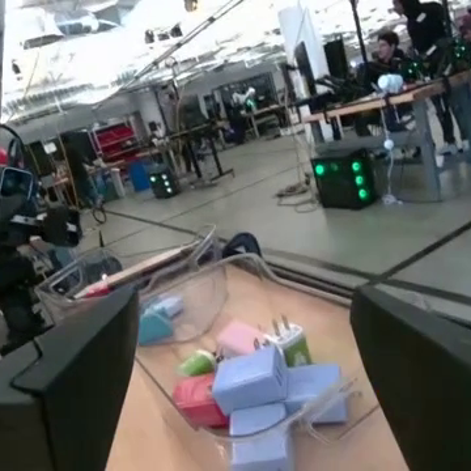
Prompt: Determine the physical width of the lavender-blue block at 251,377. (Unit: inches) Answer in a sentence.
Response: The true width of the lavender-blue block at 251,377 is 1.7 in.

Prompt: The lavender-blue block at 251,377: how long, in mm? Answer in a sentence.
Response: Taking its longest dimension, the lavender-blue block at 251,377 measures about 64 mm.

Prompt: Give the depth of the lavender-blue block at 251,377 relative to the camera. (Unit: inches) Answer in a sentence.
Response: The range from the camera to the lavender-blue block at 251,377 is 13.5 in.

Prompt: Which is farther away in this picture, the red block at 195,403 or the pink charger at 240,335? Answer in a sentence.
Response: Between the red block at 195,403 and the pink charger at 240,335, the greater distance from the camera belongs to the pink charger.

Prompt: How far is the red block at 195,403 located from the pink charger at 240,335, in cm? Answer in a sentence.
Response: The distance separating the red block at 195,403 and the pink charger at 240,335 is roughly 8.6 cm.

